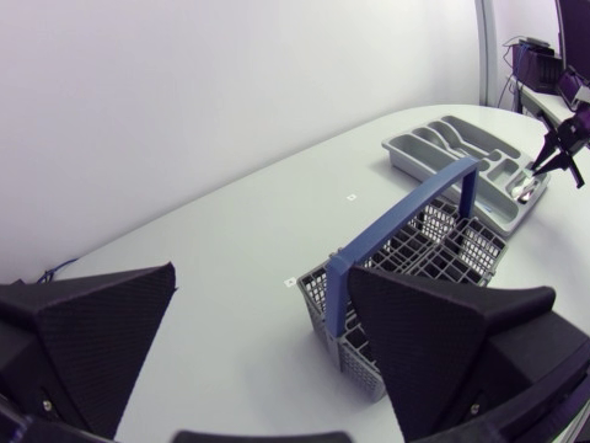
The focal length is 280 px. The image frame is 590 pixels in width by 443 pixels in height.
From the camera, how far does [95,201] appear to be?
553mm

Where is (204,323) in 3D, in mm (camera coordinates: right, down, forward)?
(-140, 164, 408)

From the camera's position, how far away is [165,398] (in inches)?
12.27

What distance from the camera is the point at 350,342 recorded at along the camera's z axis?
0.788ft

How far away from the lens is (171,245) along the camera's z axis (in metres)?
0.569

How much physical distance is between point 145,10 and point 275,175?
0.511 meters

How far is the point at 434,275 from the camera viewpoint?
0.270 m

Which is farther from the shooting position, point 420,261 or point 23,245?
point 23,245

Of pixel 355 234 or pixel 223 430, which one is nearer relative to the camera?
pixel 223 430

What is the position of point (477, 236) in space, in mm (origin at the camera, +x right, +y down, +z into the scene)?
(220, 22, 283)

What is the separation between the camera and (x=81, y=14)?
31.9 cm

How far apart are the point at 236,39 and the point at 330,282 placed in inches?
23.07

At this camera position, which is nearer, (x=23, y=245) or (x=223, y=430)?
(x=223, y=430)

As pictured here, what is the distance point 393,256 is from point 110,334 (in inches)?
11.17

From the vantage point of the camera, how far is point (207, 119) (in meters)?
0.605

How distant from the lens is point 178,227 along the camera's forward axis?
2.021ft

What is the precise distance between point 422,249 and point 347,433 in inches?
8.72

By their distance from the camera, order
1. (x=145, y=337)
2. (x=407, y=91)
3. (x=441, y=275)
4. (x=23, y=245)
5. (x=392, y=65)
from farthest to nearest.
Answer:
(x=407, y=91) → (x=392, y=65) → (x=23, y=245) → (x=441, y=275) → (x=145, y=337)

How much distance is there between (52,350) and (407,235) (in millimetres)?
329

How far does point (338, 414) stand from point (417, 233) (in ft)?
0.771

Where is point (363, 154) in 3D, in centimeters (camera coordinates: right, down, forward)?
(18.1, -17.1, 69.9)

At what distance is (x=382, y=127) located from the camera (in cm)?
79.3

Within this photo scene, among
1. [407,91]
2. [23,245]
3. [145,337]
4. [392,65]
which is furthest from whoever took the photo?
[407,91]
